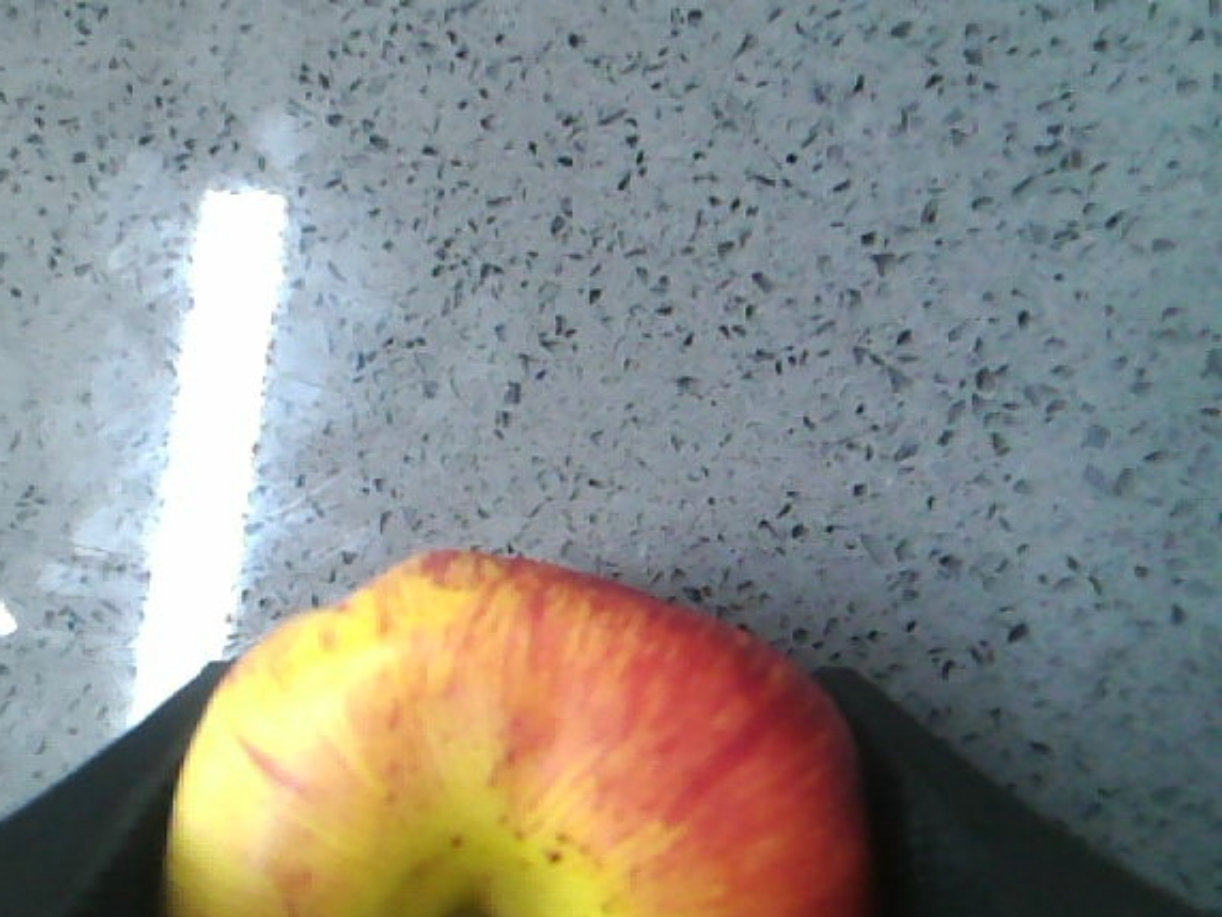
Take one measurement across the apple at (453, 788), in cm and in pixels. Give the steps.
Real size ≈ 5.7 cm
Opposite edges: (178, 788), (859, 788)
Size in pixels = 859 - 178 = 681 px
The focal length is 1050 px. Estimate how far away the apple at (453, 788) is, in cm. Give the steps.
Depth = focal length × real size / size in pixels = 1050 × 5.7 / 681 = 8.8 cm
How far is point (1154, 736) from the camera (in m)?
0.138
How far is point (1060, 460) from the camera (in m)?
0.143
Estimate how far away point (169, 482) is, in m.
0.164
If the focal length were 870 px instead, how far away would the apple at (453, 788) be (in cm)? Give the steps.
Depth = focal length × real size / size in pixels = 870 × 5.7 / 681 = 7.3 cm
